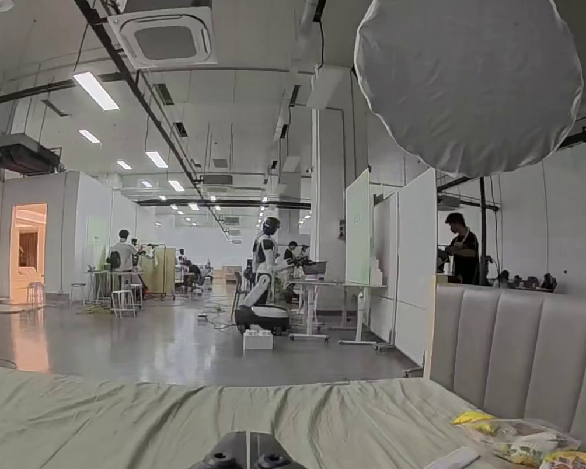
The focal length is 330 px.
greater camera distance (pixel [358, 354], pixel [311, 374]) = pixel [358, 354]
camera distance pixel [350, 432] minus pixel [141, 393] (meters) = -0.137
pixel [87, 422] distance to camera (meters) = 0.593
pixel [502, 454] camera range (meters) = 0.515
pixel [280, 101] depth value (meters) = 7.035
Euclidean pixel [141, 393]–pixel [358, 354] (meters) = 2.858
